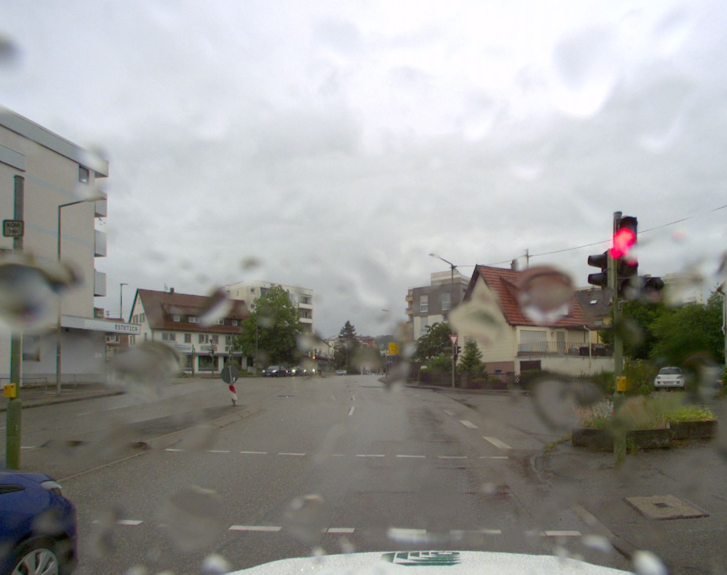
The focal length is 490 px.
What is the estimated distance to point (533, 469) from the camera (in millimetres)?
6576

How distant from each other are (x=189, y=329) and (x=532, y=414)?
6999cm

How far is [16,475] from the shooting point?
3.00 m

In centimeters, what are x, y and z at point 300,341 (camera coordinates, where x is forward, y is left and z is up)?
(7686, 955, -837)

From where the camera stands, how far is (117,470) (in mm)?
7262

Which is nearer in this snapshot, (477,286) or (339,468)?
(339,468)

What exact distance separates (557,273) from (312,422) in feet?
107

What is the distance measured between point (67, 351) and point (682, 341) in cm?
3834

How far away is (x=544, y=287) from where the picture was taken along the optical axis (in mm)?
35923

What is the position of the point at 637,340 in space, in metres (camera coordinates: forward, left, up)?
(37.89, -22.71, -4.16)

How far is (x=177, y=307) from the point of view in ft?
260

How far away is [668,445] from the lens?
281 inches

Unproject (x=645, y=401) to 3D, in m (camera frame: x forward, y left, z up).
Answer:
(7.73, -4.87, -1.89)

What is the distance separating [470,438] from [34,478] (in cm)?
820

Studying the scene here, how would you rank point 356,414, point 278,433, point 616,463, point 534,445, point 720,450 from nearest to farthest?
point 616,463, point 720,450, point 534,445, point 278,433, point 356,414

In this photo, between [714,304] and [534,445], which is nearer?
[534,445]

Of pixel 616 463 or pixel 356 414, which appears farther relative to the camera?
pixel 356 414

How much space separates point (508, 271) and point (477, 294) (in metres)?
3.10

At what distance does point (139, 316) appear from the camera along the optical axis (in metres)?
76.9

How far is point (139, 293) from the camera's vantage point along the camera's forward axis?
77.9 metres

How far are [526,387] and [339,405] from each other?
14.9 metres

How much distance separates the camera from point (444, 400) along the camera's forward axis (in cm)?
2024

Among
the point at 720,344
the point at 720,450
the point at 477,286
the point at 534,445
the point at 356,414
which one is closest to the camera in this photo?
the point at 720,450
